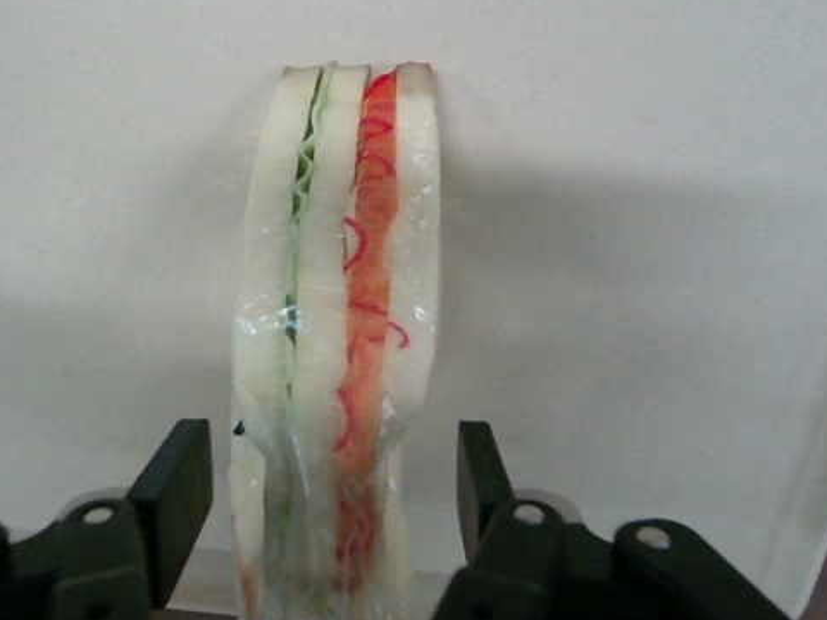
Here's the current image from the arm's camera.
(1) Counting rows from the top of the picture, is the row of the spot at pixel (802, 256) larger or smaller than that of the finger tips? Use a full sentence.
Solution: The row number is smaller for the spot at pixel (802, 256).
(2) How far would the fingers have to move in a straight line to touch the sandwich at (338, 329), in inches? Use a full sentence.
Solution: The straight-line distance between the gripper tips and the sandwich at (338, 329) is 1.3 in.
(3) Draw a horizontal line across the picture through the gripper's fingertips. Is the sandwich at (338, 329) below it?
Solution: No.
